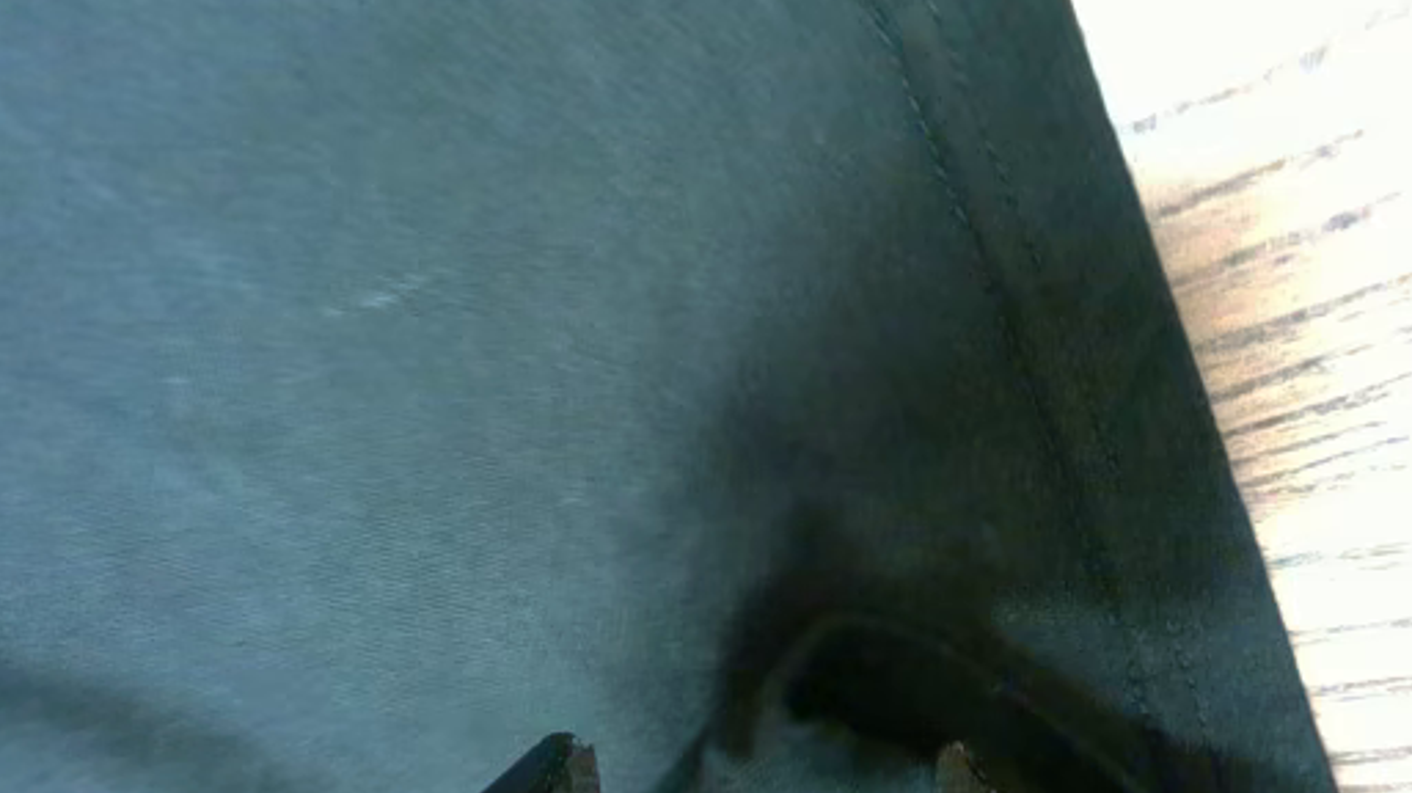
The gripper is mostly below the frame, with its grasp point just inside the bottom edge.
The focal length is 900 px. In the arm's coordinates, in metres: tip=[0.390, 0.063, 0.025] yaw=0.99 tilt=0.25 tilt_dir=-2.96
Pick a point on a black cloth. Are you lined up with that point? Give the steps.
Black cloth: pixel (529, 326)
Spot straight below the gripper: (799, 660)
Error right in the picture ≈ -0.039 m
Error up in the picture ≈ 0.044 m
Picture right, in the arm's axes = (cos(yaw), sin(yaw)) = (cos(0.99), sin(0.99)) = (0.549, 0.836)
Picture up, in the arm's axes = (-sin(yaw), cos(yaw)) = (-0.836, 0.549)
Move = error right × picture right + error up × picture up = -0.039 × (0.549, 0.836) + 0.044 × (-0.836, 0.549) = (-0.058, -0.008) m
New position = tip + move = (0.390, 0.063) + (-0.058, -0.008) = (0.332, 0.055) m
Distance to move = √((-0.058)² + (-0.008)²) = 0.059 m
Lined up (within 0.02 m)? 0.059 ≥ 0.02, so no
